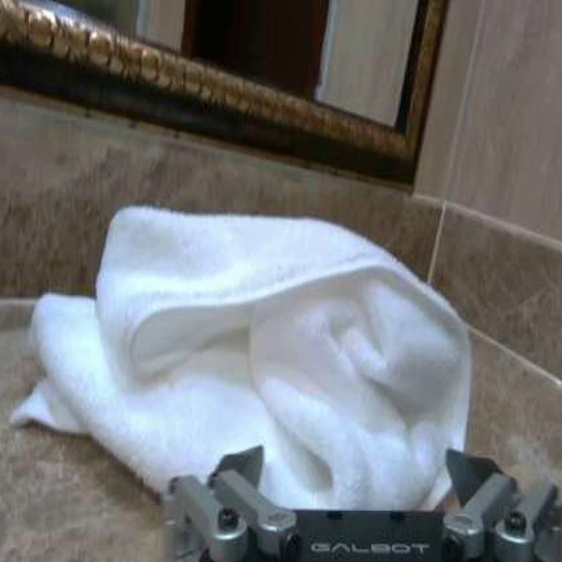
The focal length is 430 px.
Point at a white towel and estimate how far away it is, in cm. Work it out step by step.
Position in the image: (233, 332)
Endpoints: (32, 329), (469, 384)
Size in the image = sqrt((469 - 32)**2 + (384 - 329)**2) = 440 px
Real size ~ 25.9 cm
Distance from the camera = focal length * real size / size in the image = 430 * 25.9 / 440 = 25.3 cm
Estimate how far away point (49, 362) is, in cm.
22.7
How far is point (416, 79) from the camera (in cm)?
50.1
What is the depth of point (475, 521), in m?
0.125
